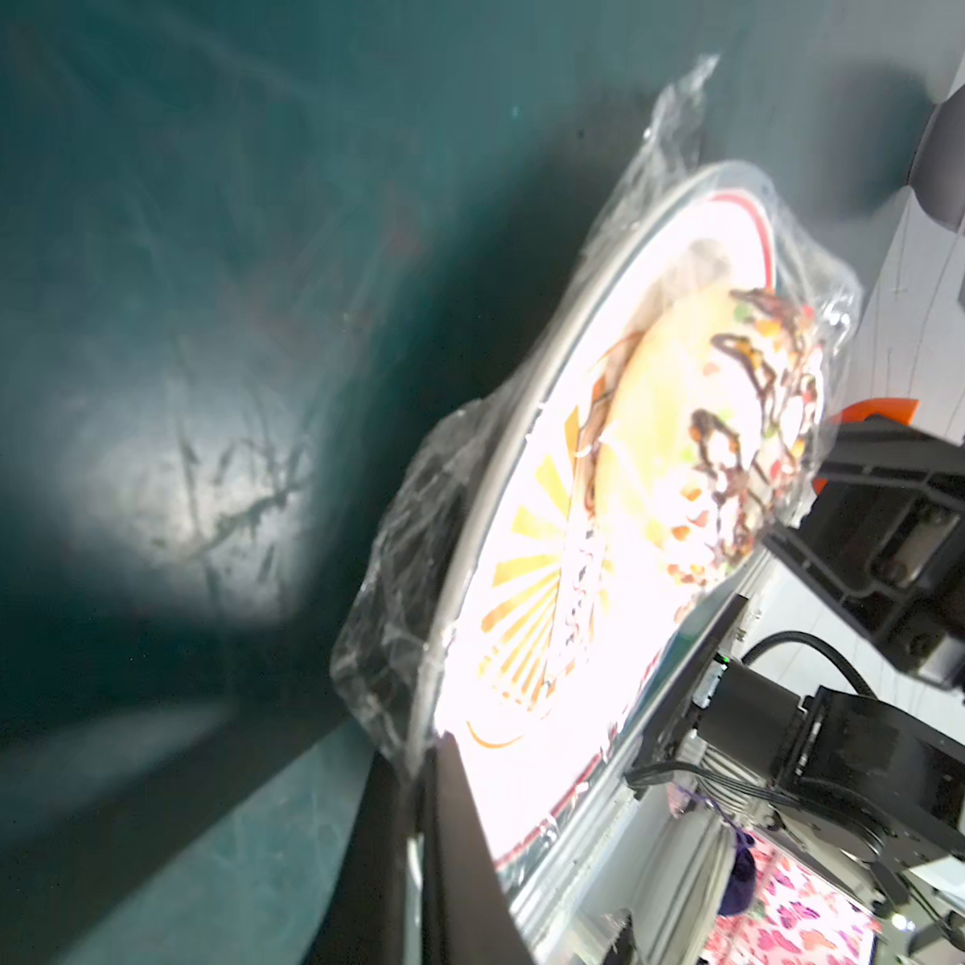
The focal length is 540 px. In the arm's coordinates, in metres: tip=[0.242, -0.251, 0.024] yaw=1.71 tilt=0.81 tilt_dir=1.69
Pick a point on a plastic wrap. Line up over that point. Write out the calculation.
Plastic wrap: pixel (584, 500)
Spot straight below the gripper: (355, 719)
Error right in the picture: about 0.050 m
Error up in the picture: about 0.031 m
Picture right, in the arm's axes = (cos(yaw), sin(yaw)) = (cos(1.71), sin(1.71)) = (-0.139, 0.990)
Picture up, in the arm's axes = (-sin(yaw), cos(yaw)) = (-0.990, -0.139)
Move = error right * picture right + error up * picture up = 0.050 * (-0.139, 0.990) + 0.031 * (-0.990, -0.139) = (-0.038, 0.045) m
Target = tip + move = (0.242, -0.251) + (-0.038, 0.045) = (0.204, -0.206) m
Distance to move = sqrt((-0.038)^2 + 0.045^2) = 0.059 m
Lined up before moving (within 0.02 m)? 0.059 >= 0.02, so no
